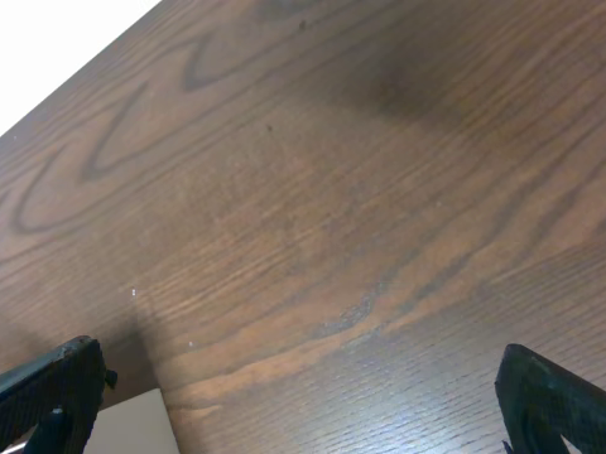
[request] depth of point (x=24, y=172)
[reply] 16.4 inches
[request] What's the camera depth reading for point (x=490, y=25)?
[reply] 10.7 inches
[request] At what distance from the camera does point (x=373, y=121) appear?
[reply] 11.6 inches
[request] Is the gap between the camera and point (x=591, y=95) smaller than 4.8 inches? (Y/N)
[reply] N
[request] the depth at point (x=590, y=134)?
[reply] 9.7 inches
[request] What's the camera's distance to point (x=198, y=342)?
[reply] 12.9 inches
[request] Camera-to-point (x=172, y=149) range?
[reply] 13.9 inches
